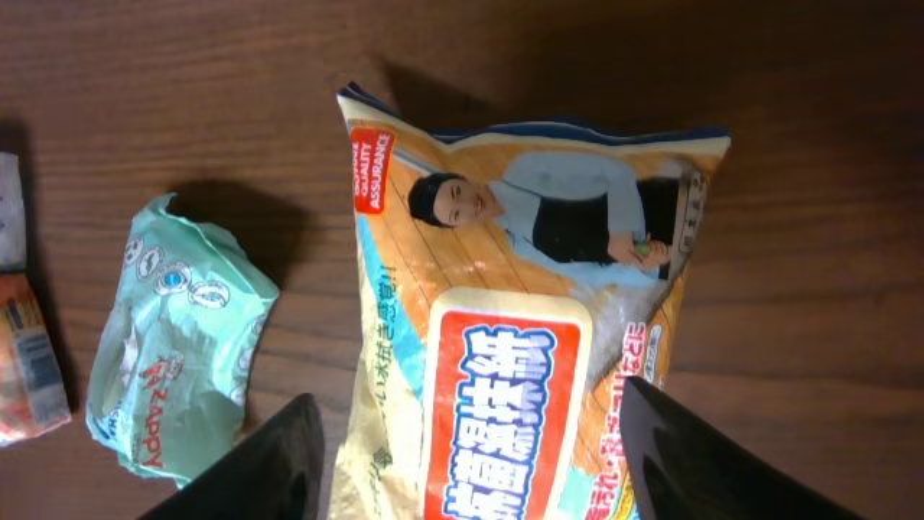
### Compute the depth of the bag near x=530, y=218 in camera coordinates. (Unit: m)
about 0.136 m

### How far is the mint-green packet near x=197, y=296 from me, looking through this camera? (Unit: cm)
about 17.3 cm

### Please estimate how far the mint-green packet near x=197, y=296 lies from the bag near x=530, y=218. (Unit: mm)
about 126 mm

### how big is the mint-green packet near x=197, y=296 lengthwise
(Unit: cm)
about 9.9 cm

